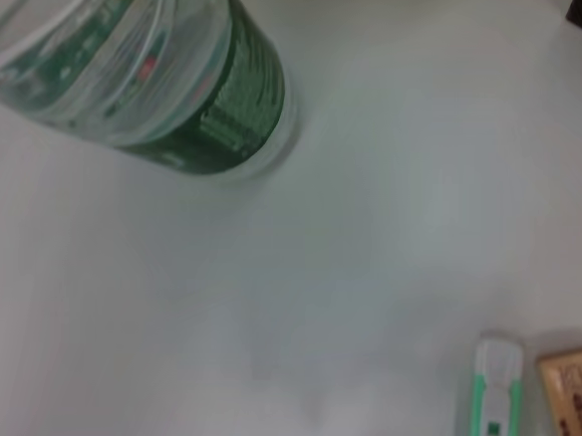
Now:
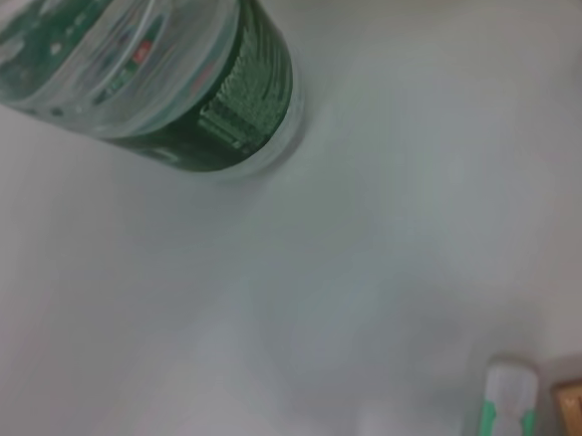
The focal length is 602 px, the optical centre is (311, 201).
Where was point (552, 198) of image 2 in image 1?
[530, 185]
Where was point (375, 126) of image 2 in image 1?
[363, 126]
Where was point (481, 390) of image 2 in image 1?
[472, 366]
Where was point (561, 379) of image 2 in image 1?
[545, 352]
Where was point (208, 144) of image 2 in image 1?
[209, 148]
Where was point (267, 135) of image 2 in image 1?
[264, 138]
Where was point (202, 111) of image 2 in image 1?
[203, 118]
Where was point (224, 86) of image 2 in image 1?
[221, 93]
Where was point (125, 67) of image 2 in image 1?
[132, 81]
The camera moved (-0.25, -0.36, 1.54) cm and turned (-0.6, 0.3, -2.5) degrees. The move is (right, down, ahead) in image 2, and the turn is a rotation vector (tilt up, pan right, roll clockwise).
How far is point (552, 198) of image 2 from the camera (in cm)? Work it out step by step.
Match in image 1: (530, 185)
Lens distortion: small
Without the rotation = (530, 185) rotated by (0.6, -0.3, 2.5) degrees = (527, 188)
Shift in x = 527 - 552 = -25 px
Pixels from centre = 527 - 311 = 216 px
Depth = (focal length · move right - pixels from centre · move ahead) / shift = (602 · (-0.25) - 216 · 1.54) / (-25) = (-150.5 - 332.64) / (-25) = -483.14 / (-25) = 19.3 cm
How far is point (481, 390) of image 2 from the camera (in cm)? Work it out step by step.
Match in image 1: (472, 366)
Lens distortion: small
Without the rotation = (472, 366) rotated by (0.6, -0.3, 2.5) degrees = (461, 366)
Shift in y = 366 - 390 = -24 px
Pixels from centre = 366 - 201 = 165 px
Depth = (focal length · move down - pixels from centre · move ahead) / shift = (602 · (-0.36) - 165 · 1.54) / (-24) = (-216.72 - 254.1) / (-24) = -470.82 / (-24) = 19.6 cm
